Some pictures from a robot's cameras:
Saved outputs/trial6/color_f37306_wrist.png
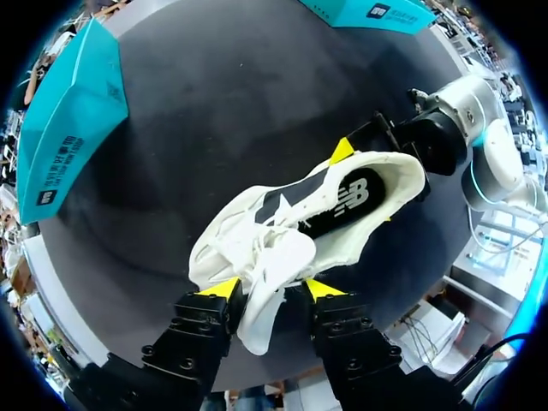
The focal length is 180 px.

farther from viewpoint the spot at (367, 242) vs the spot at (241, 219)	the spot at (367, 242)
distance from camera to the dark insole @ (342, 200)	0.21m
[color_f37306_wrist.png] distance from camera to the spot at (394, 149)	0.19m
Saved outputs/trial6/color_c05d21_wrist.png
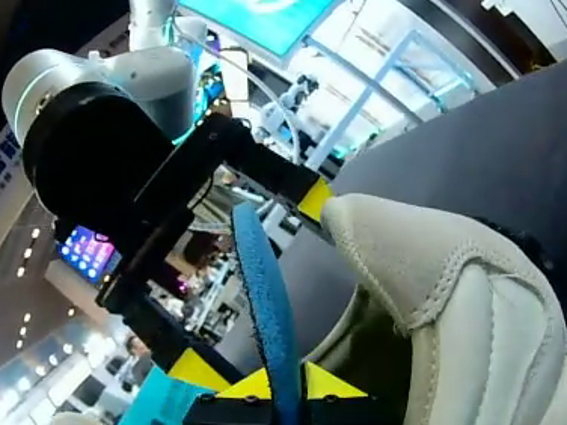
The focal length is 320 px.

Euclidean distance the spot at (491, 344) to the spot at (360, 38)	3.88m
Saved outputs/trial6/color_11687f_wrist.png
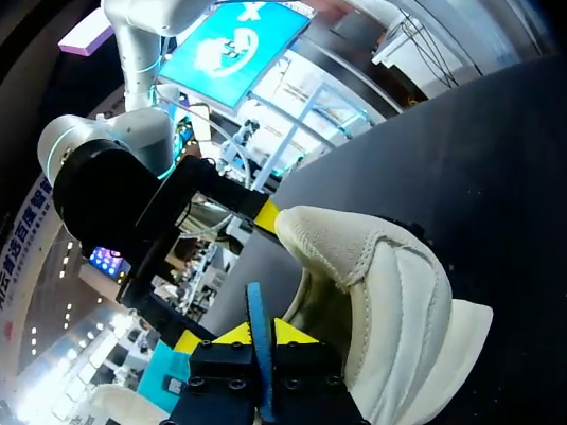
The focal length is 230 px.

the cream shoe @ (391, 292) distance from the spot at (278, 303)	0.30m
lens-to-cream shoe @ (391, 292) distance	0.07m
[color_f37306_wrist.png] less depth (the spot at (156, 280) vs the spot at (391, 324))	the spot at (156, 280)
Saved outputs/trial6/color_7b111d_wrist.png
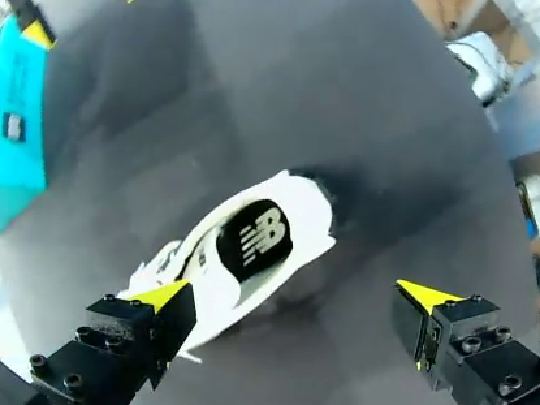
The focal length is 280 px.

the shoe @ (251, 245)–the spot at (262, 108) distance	0.15m
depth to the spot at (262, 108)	0.30m
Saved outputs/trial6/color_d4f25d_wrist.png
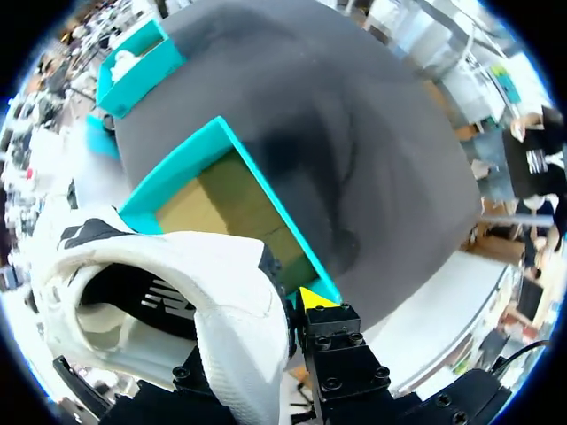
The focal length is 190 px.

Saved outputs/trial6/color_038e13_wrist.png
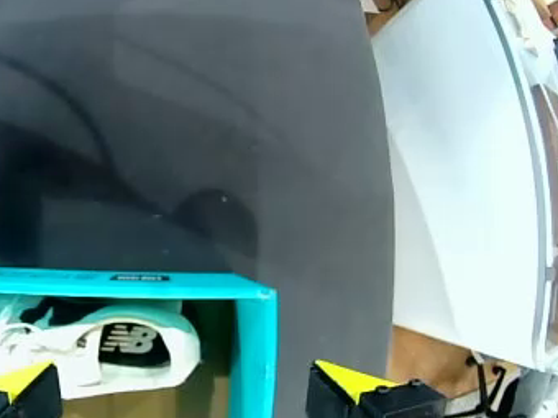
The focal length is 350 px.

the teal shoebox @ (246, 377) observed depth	0.32m
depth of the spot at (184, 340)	0.28m
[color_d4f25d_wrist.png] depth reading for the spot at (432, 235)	0.40m
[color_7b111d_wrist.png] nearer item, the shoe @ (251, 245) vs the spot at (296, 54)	the shoe @ (251, 245)
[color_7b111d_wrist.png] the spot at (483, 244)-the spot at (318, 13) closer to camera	the spot at (483, 244)
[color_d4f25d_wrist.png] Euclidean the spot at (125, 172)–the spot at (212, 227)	0.36m
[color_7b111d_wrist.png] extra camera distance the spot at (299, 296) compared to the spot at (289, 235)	0.04m
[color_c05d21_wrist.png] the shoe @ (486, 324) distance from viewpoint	0.06m
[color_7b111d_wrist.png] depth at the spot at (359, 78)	0.28m
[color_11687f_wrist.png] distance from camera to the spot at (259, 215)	0.15m
